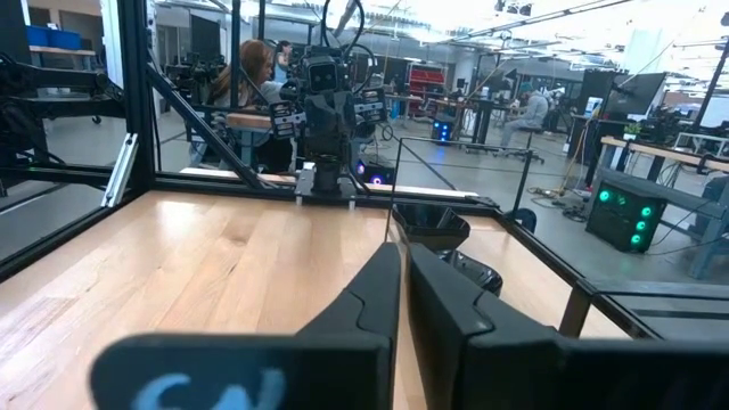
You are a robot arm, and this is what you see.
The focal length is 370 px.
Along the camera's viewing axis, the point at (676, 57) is 355.1 centimetres out.
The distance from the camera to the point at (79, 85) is 77.0 centimetres.
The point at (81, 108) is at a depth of 78.2 centimetres.
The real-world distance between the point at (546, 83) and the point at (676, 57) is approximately 114.6 centimetres.
